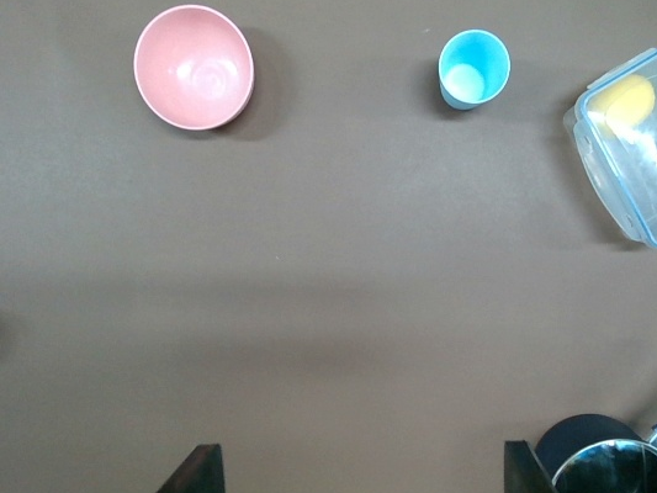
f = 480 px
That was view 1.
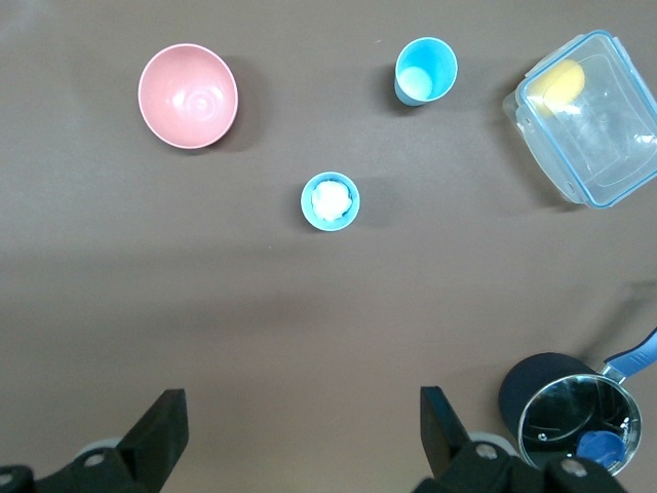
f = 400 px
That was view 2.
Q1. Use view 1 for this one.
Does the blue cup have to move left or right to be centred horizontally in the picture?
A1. left

